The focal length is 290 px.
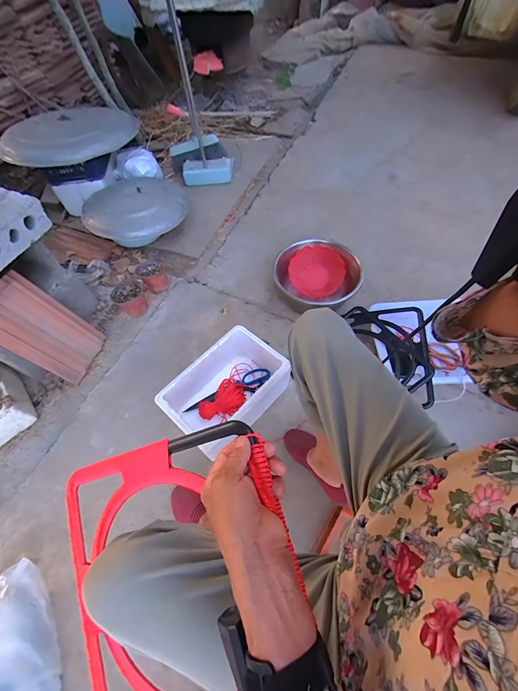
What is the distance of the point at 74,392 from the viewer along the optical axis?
98.9 centimetres

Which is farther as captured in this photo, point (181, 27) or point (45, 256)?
point (181, 27)

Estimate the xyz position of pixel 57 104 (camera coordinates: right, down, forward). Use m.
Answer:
(-1.295, -1.538, 1.928)

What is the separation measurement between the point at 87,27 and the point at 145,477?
2.642 metres

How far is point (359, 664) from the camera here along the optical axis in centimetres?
26.9

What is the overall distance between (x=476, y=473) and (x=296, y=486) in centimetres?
58.5

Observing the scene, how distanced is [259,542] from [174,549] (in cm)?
19.5

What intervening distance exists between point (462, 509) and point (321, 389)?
0.863ft

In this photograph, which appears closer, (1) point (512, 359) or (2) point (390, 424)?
(1) point (512, 359)

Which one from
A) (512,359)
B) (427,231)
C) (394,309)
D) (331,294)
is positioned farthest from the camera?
(427,231)

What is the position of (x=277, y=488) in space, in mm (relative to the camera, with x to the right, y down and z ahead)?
(18, 148, 290)

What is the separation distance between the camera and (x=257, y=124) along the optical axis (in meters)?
2.043

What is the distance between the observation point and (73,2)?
68.94 inches

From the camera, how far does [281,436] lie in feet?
2.866

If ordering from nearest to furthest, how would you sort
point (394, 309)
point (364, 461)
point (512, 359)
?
point (512, 359)
point (364, 461)
point (394, 309)

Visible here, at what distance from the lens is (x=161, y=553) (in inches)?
13.62

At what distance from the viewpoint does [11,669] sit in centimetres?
52.4

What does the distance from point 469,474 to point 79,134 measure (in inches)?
75.32

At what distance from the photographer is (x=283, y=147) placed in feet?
5.920

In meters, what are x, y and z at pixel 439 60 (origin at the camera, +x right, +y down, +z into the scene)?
(1.095, -1.721, 1.845)

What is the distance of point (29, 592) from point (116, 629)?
567 millimetres

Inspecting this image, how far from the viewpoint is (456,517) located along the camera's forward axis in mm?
254

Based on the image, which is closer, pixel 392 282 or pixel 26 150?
pixel 392 282
